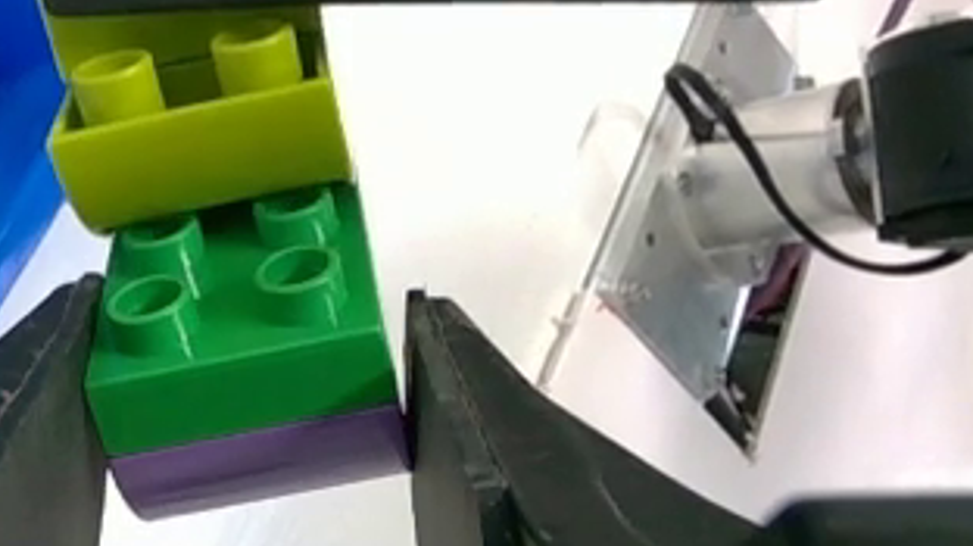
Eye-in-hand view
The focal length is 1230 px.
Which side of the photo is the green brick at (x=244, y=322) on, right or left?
left
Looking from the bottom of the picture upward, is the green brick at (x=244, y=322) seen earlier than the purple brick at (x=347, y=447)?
no
